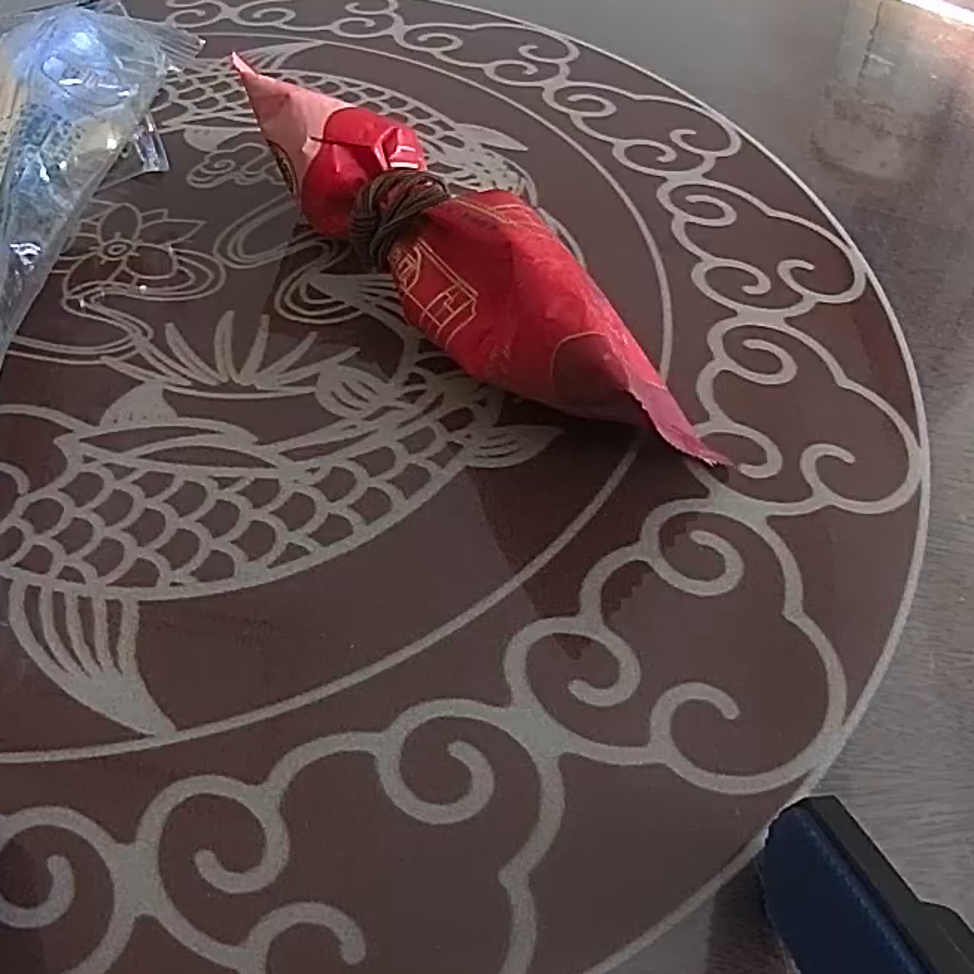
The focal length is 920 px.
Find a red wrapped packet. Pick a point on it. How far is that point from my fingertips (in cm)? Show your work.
Where the fingertips would meet: pixel (380, 792), depth ≈ 12.9 cm
Red wrapped packet: pixel (477, 261), depth ≈ 15.0 cm
Ahead = object depth − fingertip depth = 15.0 − 12.9 = 2.1 cm
Right of the fingertips ≈ 1.7 cm
Down from the fingertips ≈ -8.3 cm
Distance = √(ahead² + right² + down²) = √(2.1² + 1.7² + (-8.3)²) = 8.7 cm
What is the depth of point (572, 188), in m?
0.205
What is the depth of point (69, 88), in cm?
15.8
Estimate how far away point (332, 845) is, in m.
0.116
